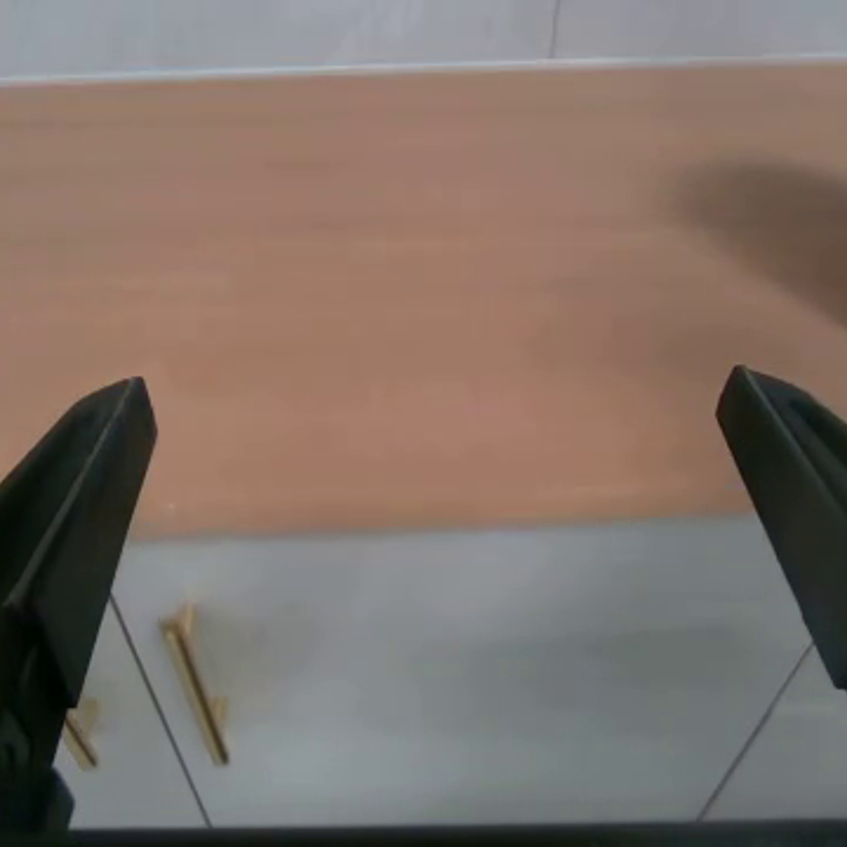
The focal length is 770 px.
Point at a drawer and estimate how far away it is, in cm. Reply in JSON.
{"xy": [518, 674], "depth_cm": 40.6}
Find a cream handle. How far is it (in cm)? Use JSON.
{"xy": [210, 707], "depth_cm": 40.5}
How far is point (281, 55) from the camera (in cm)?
69.7
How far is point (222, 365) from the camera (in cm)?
37.7
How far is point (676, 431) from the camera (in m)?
0.336
